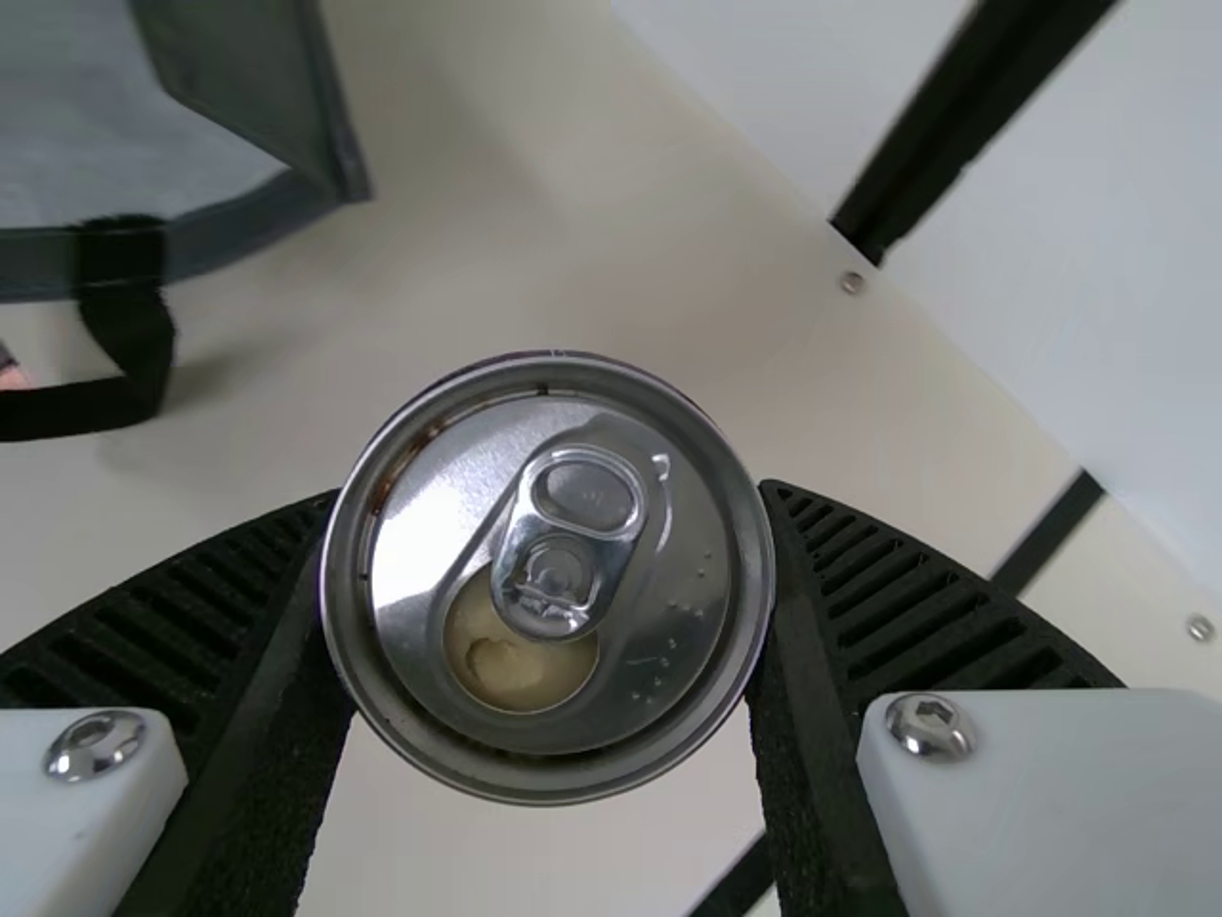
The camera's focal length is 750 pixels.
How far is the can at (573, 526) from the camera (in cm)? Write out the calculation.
True size ≈ 5.4 cm
Opposite edges: (446, 782), (649, 376)
Size in the image = √((649 − 446)² + (782 − 376)²) = 454 px
Depth = focal length × true size ÷ size in the image = 750 × 5.4 ÷ 454 = 8.9 cm
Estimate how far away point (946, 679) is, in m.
0.07
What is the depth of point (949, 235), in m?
0.37
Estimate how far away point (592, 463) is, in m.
0.09
